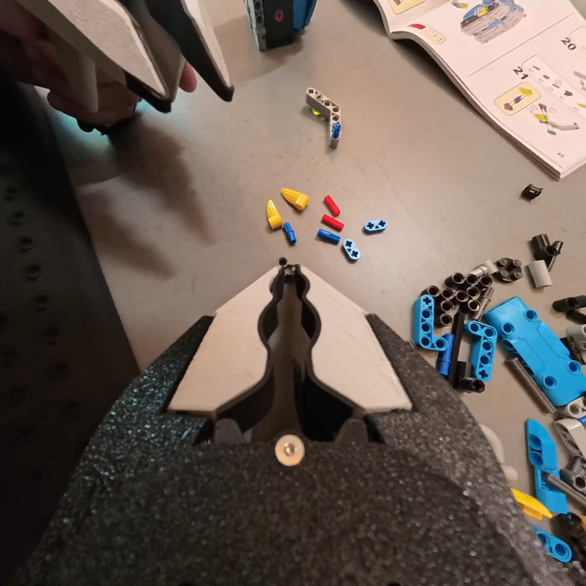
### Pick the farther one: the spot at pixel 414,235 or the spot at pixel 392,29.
spot at pixel 392,29

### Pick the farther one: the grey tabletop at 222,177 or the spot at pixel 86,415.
grey tabletop at 222,177

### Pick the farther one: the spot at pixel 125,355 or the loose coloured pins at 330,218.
loose coloured pins at 330,218

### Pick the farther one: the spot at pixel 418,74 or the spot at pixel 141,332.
spot at pixel 418,74

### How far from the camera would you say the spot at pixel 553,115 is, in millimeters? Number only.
185

